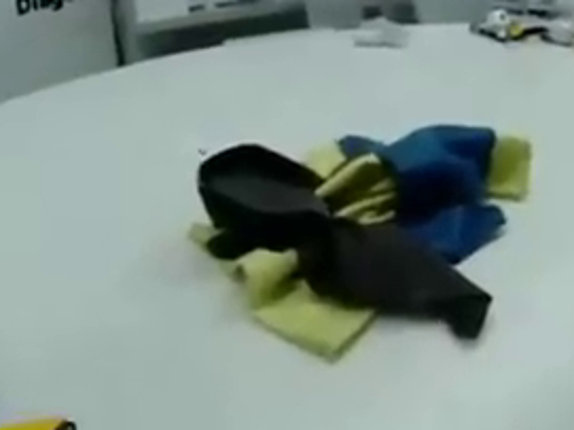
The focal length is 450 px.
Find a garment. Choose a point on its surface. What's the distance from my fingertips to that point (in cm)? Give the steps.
Where the fingertips would meet: at (336, 397), depth ≈ 12.4 cm
Garment: at (339, 236), depth ≈ 34.4 cm
Ahead = object depth - fingertip depth = 34.4 - 12.4 = 22.0 cm
Right of the fingertips ≈ -0.2 cm
Down from the fingertips ≈ -4.1 cm
Total distance = sqrt(ahead^2 + right^2 + down^2) = sqrt(22.0^2 + (-0.2)^2 + (-4.1)^2) = 22.4 cm
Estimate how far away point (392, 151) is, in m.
0.388
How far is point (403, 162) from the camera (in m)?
0.376
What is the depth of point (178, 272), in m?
0.340
